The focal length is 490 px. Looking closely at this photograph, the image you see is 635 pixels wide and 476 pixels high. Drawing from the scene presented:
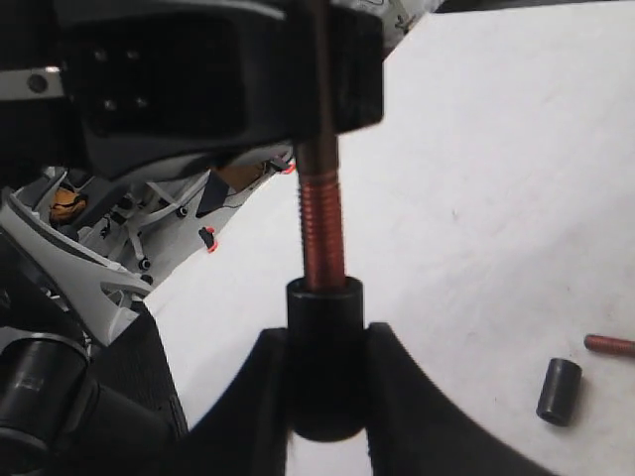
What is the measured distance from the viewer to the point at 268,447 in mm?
87

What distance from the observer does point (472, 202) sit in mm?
444

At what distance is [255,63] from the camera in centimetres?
10.1

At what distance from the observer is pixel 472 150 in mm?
498

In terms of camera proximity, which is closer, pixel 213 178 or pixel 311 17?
pixel 311 17

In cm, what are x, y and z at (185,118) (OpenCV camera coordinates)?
(-3.1, -2.3, 11.3)

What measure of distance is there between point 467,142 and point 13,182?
436mm

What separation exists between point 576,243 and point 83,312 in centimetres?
93.7

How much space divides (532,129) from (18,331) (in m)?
0.479

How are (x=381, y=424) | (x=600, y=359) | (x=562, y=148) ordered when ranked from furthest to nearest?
(x=562, y=148) → (x=600, y=359) → (x=381, y=424)

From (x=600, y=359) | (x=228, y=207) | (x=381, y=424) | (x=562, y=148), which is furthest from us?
(x=228, y=207)

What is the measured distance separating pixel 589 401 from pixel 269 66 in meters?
0.270

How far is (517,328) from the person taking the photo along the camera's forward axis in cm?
33.0

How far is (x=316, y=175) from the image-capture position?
4.05 inches

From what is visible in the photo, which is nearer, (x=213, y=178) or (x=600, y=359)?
(x=600, y=359)

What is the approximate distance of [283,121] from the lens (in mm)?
101

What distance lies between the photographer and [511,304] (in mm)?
346

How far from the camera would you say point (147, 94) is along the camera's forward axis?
11.4 cm

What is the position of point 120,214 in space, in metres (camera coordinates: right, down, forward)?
(-1.324, -0.019, 3.237)

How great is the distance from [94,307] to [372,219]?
0.733m

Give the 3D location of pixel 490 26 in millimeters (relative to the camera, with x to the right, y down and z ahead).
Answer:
(221, -251, 647)

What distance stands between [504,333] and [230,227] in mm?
459

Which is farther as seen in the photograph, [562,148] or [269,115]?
[562,148]
